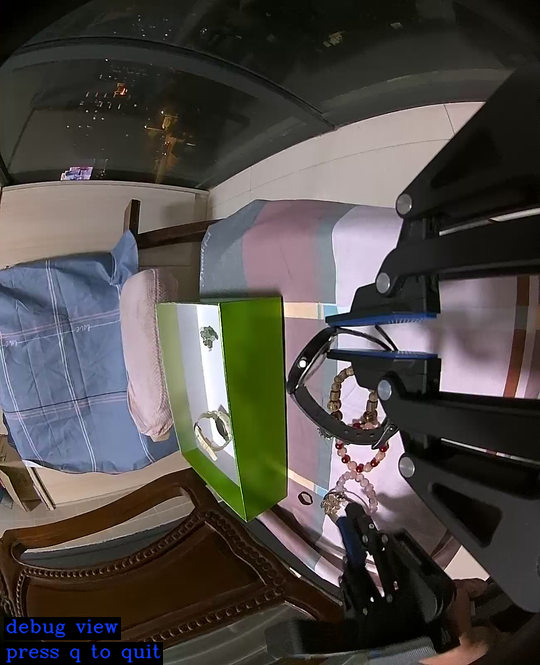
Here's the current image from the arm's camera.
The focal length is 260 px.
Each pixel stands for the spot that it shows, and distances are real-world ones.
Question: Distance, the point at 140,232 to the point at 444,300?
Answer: About 45.6 inches.

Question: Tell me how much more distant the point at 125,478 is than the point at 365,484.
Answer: About 33.2 inches.

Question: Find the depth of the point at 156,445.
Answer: About 35.3 inches.

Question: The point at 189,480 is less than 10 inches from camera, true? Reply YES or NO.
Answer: NO.

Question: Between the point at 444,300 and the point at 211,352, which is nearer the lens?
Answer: The point at 444,300.

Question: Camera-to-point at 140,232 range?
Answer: About 37.8 inches.

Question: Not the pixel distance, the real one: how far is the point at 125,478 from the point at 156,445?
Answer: About 18.7 inches.

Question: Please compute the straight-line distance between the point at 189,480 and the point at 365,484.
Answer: About 12.8 inches.

